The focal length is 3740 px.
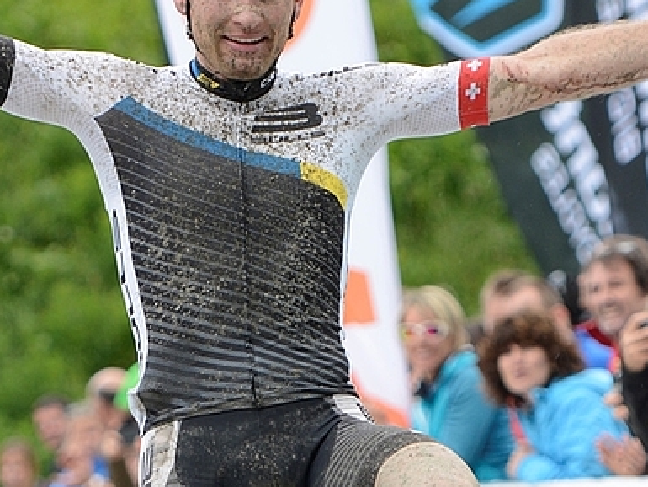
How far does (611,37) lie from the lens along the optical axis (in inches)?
441

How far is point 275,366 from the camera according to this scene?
1059 centimetres

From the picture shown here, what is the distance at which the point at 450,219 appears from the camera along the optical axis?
39.5 metres

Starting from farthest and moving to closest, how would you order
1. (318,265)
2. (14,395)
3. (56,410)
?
(14,395) → (56,410) → (318,265)

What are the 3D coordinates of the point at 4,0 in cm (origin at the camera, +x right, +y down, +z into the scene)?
(-362, -274, 4223)

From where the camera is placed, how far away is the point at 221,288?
35.0 ft

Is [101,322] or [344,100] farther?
[101,322]

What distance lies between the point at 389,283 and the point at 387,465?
10725 millimetres

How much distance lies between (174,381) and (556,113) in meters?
10.8

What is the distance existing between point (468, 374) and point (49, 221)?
74.0ft

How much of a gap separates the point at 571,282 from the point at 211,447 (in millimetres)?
11519

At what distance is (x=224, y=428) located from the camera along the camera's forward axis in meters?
10.5

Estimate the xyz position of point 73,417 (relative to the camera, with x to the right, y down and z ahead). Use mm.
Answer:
(-1713, 1185, 25523)

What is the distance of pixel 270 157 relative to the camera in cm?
1098

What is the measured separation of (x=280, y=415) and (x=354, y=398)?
403 millimetres

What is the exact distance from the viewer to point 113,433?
22440mm

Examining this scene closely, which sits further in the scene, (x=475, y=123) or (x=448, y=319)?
(x=448, y=319)

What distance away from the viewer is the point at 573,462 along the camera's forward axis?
1790 cm

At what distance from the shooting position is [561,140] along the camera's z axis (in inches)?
836

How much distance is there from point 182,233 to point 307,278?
1.26ft

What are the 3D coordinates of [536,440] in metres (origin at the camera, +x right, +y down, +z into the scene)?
(1.04, 0.96, 18.31)

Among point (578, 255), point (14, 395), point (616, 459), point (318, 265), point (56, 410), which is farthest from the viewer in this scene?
point (14, 395)

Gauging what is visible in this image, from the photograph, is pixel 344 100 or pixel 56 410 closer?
pixel 344 100
